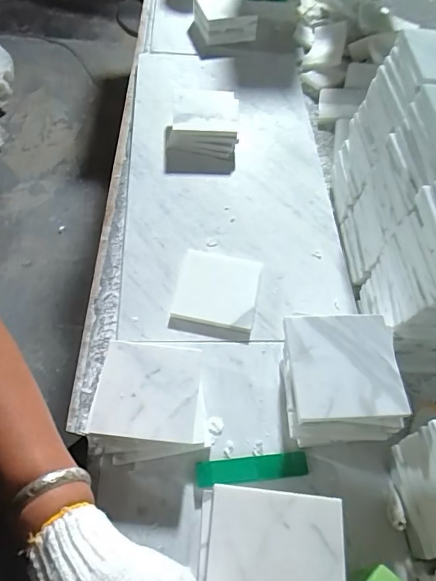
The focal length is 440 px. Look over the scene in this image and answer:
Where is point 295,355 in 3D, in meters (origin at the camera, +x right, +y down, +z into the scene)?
(0.072, 0.061, 0.406)

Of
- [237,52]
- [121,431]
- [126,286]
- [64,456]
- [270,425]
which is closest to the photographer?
[64,456]

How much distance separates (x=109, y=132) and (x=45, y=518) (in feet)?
5.617

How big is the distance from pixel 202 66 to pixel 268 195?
1.112 ft

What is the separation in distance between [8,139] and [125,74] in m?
0.592

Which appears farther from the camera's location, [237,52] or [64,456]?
[237,52]

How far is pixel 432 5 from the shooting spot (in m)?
0.879

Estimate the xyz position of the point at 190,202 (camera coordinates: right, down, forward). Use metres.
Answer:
(-0.042, -0.134, 0.661)

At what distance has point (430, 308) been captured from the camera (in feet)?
1.407

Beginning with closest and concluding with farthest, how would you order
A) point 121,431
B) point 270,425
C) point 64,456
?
1. point 64,456
2. point 121,431
3. point 270,425

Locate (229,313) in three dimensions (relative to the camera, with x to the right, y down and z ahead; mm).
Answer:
(14, 28, 546)

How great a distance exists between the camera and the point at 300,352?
40.9 centimetres

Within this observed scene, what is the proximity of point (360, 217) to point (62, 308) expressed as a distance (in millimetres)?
1079

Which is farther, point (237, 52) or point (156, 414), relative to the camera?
point (237, 52)

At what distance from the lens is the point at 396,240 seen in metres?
0.483

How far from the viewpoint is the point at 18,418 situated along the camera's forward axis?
306 mm

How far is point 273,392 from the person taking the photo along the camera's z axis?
1.664ft

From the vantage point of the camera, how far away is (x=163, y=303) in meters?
0.561

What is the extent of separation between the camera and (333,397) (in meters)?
0.391

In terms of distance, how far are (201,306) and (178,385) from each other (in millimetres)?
121

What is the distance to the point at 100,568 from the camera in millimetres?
248

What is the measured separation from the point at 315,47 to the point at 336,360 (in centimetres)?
76.0

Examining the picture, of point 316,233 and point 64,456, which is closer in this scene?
point 64,456
